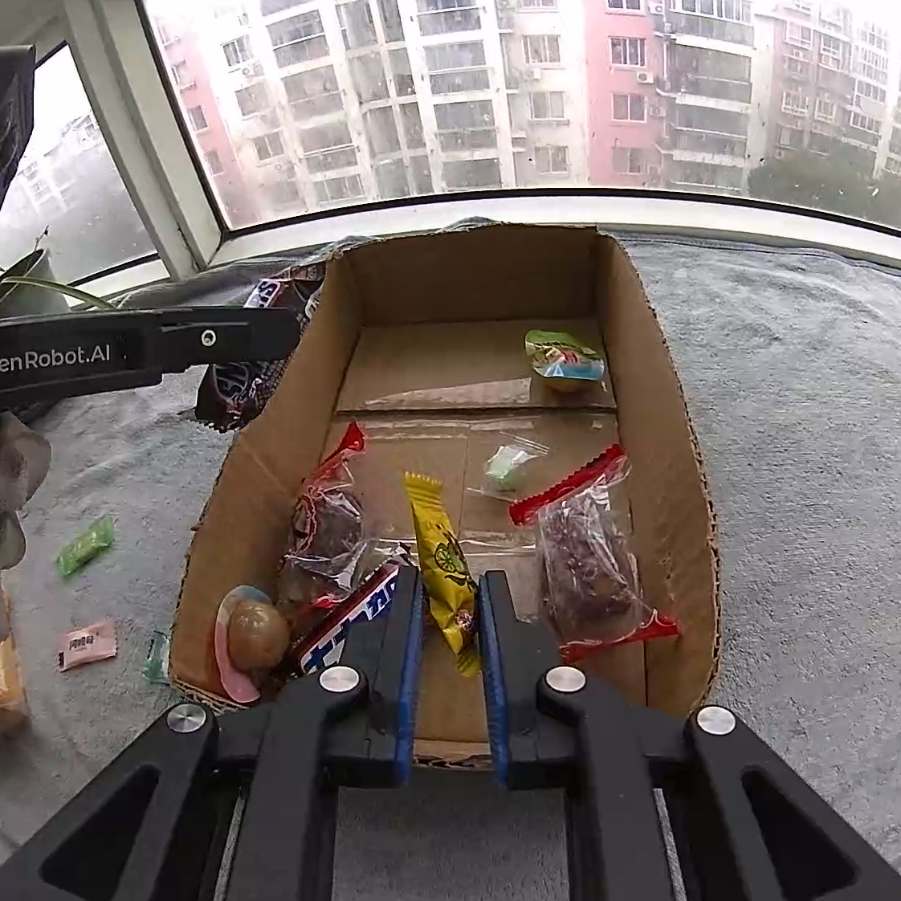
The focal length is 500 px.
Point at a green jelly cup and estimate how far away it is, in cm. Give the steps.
Pixel: (564, 361)
Opposite edges: (524, 337), (599, 384)
Size in pixels = sqrt((599 - 524)^2 + (384 - 337)^2) = 89 px
Actual size: about 4.5 cm
Distance from the camera = focal length * actual size / size in pixels = 500 * 4.5 / 89 = 25.3 cm
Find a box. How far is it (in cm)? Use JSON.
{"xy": [669, 401], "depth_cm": 17.6}
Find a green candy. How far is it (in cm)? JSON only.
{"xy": [84, 546], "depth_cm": 24.5}
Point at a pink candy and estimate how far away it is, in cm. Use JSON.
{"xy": [87, 644], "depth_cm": 20.4}
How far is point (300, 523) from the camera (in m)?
0.189
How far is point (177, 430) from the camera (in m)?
0.297
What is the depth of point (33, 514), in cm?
27.5
